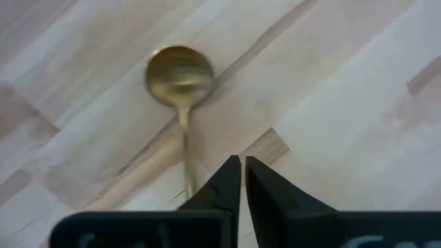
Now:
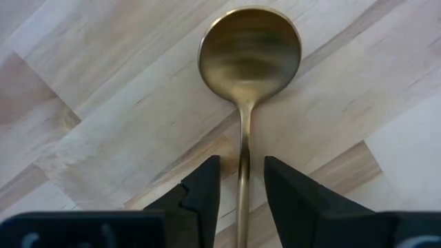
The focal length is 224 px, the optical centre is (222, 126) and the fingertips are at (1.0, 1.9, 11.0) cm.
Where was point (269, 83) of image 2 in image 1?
[198, 92]
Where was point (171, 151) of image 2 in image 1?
[132, 148]
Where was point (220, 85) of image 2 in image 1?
[163, 96]
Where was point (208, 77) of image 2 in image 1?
[154, 91]
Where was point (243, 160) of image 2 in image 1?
[186, 149]
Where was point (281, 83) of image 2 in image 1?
[206, 91]
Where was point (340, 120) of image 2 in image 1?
[253, 114]
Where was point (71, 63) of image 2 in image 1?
[50, 88]
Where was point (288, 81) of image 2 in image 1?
[210, 91]
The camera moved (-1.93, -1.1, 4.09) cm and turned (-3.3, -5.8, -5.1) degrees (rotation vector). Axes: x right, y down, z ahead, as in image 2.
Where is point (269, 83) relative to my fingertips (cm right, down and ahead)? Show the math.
Match in image 1: (198, 92)
Lens distortion: small
Without the rotation = (198, 92) rotated by (3.3, 5.8, 5.1) degrees = (224, 78)
Shift in x = 224 − 269 = -45 px
Pixels from centre = 224 − 222 = 2 px
Depth = (focal length × move right − pixels from centre × move ahead) ÷ shift = (224 × (-1.93) − 2 × 4.09) ÷ (-45) = (-432.32 − 8.18) ÷ (-45) = -440.5 ÷ (-45) = 9.8 cm
Right of the camera = (x − centre x) × depth ÷ focal length = (269 − 222) × 9.8 ÷ 224 = 2.1 cm
Down from the camera = (y − centre y) × depth ÷ focal length = (83 − 126) × 9.8 ÷ 224 = -1.9 cm
From the fingertips = (right, down, depth) − fingertips = (2.1, -1.9, 9.8) − (1.0, 1.9, 11.0) = (1.1, -3.8, -1.2) cm
Between the fingers? no
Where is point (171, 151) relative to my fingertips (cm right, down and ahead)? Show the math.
Match in image 1: (132, 148)
Lens distortion: small
Without the rotation = (132, 148) rotated by (3.3, 5.8, 5.1) degrees = (157, 128)
Shift in y = 128 − 151 = -23 px
Pixels from centre = 128 − 126 = 2 px
Depth = (focal length × move down − pixels from centre × move ahead) ÷ shift = (224 × (-1.1) − 2 × 4.09) ÷ (-23) = (-246.4 − 8.18) ÷ (-23) = -254.58 ÷ (-23) = 11.1 cm
Right of the camera = (x − centre x) × depth ÷ focal length = (171 − 222) × 11.1 ÷ 224 = -2.5 cm
Down from the camera = (y − centre y) × depth ÷ focal length = (151 − 126) × 11.1 ÷ 224 = 1.2 cm
From the fingertips = (right, down, depth) − fingertips = (-2.5, 1.2, 11.1) − (1.0, 1.9, 11.0) = (-3.5, -0.7, 0.1) cm
Between the fingers? maybe
